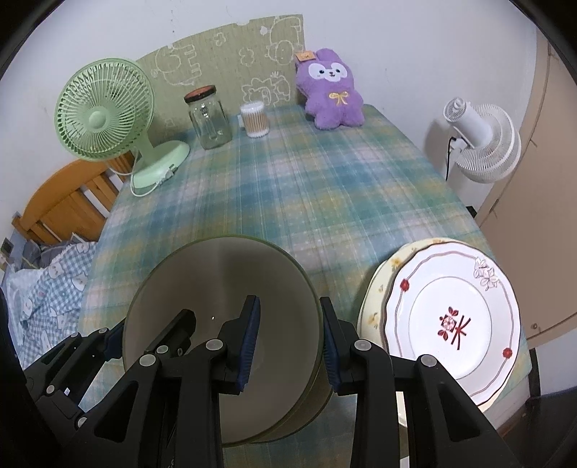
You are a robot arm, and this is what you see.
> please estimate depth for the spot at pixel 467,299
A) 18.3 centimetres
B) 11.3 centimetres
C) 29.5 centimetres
A
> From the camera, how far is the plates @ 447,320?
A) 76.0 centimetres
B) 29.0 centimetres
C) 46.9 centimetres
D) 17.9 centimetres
D
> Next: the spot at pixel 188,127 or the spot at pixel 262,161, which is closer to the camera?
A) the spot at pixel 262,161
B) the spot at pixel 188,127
A
